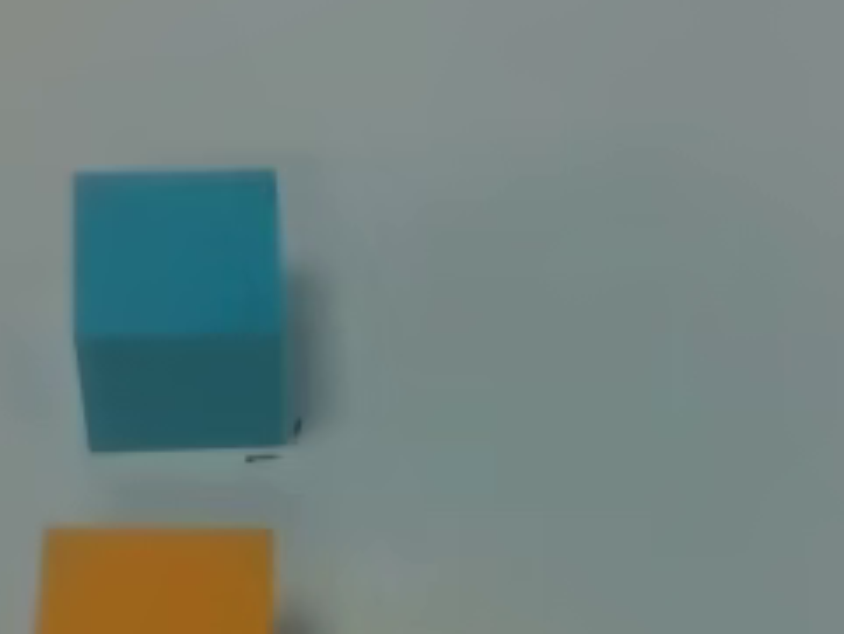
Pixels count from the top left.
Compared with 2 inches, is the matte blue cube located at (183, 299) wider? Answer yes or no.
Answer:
no
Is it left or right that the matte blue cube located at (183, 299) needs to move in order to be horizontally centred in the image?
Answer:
right
